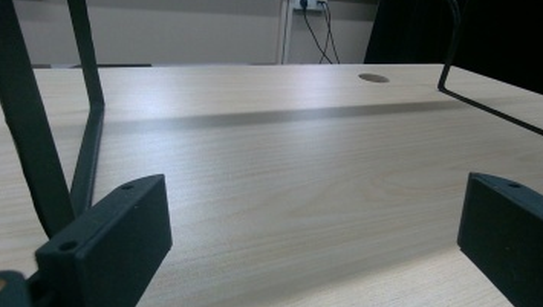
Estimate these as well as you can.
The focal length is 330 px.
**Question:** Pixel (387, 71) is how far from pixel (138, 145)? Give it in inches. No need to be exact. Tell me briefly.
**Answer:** Roughly 22 in.

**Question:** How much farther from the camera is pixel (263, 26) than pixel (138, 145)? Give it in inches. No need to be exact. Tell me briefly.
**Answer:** Depth difference is 56 in.

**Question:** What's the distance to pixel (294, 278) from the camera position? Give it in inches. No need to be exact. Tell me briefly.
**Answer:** About 8 in from the camera.

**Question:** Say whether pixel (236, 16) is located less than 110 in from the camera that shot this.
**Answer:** yes

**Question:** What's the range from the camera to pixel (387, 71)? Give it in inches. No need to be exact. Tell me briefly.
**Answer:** It's about 28 in away.

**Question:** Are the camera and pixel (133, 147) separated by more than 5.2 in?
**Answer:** yes

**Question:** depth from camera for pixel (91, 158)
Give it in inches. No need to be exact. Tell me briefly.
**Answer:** 12 in from the camera.

